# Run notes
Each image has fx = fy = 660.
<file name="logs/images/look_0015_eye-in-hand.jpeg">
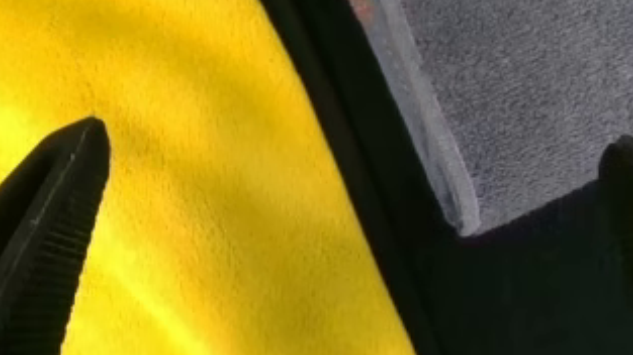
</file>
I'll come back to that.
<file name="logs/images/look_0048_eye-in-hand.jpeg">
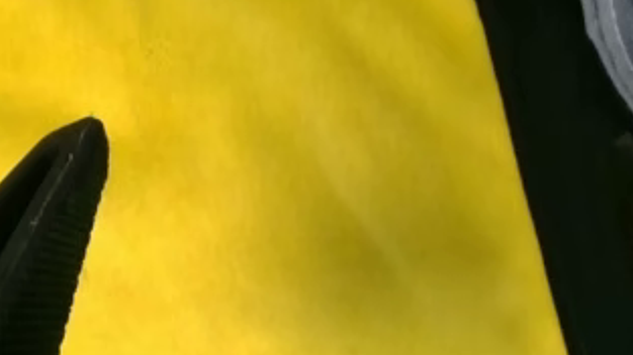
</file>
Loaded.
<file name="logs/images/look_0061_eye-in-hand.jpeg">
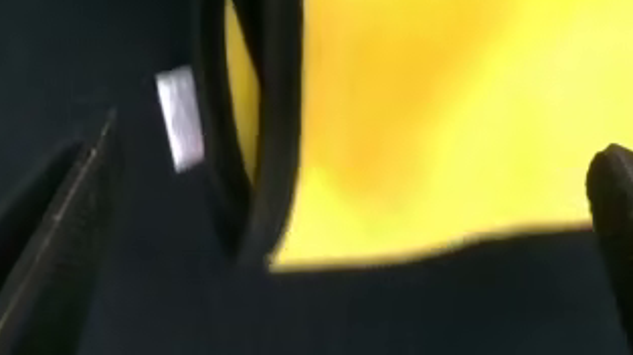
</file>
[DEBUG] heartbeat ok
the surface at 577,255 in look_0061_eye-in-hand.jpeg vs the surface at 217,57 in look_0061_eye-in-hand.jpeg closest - The surface at 217,57 in look_0061_eye-in-hand.jpeg.
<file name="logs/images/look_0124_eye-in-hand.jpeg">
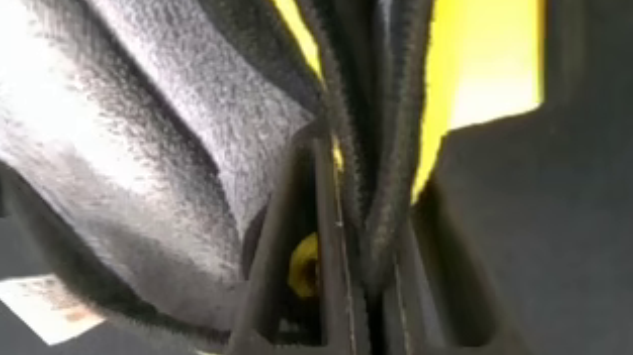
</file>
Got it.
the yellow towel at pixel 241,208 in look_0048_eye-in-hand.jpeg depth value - 25.6 cm.
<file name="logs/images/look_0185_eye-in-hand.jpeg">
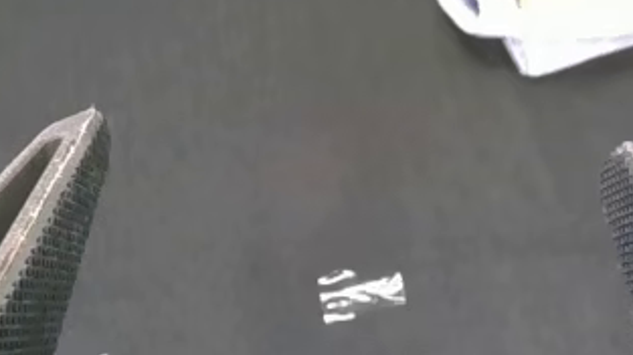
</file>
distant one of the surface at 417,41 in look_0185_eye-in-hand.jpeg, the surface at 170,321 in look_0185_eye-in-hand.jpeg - The surface at 417,41 in look_0185_eye-in-hand.jpeg.
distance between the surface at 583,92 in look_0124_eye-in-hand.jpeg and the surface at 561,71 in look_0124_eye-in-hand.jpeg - 1.0 cm.
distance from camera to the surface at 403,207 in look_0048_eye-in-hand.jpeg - 26.2 cm.
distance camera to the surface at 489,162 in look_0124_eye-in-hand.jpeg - 23.2 cm.
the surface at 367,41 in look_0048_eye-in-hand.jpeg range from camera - 25.2 cm.
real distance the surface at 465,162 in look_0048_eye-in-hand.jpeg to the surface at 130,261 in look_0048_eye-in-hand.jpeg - 13.9 cm.
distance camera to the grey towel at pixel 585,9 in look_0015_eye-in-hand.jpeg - 19.5 cm.
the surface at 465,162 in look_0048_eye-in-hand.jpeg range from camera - 26.3 cm.
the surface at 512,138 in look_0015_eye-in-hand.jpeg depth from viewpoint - 19.7 cm.
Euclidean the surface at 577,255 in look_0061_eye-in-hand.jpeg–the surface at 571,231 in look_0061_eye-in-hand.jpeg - 0.9 cm.
